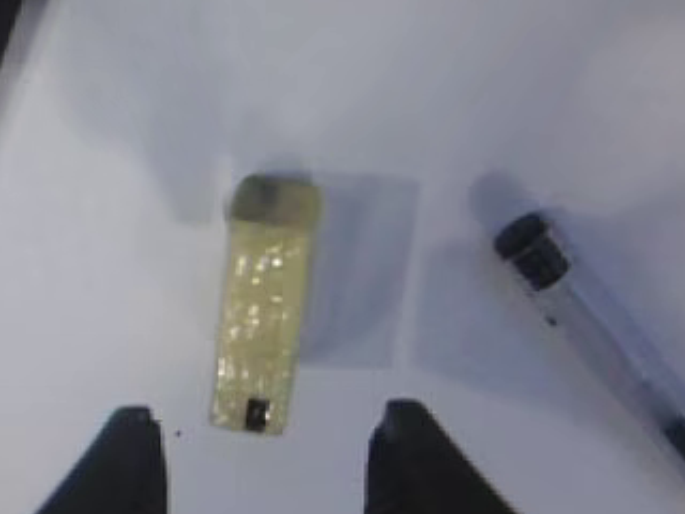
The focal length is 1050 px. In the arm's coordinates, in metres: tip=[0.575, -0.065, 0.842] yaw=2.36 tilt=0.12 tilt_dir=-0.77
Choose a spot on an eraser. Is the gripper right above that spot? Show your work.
Eraser: pixel (268, 305)
Where the gripper would land: (278, 322)
Offset right in the image ≈ -0.002 m
Offset up in the image ≈ 0.002 m
Image right, in the arm's axes = (cos(yaw), sin(yaw)) = (cos(2.36), sin(2.36)) = (-0.710, 0.704)
Image up, in the arm's axes = (-sin(yaw), cos(yaw)) = (-0.704, -0.710)
Move = offset right * image right + offset up * image up = -0.002 * (-0.710, 0.704) + 0.002 * (-0.704, -0.710) = (0.000, -0.003) m
Goal = tip + move = (0.575, -0.065) + (0.000, -0.003) = (0.575, -0.068) m
Distance to move = sqrt(0.000^2 + (-0.003)^2) = 0.003 m
Lined up (within 0.02 m)? 0.003 < 0.02, so yes
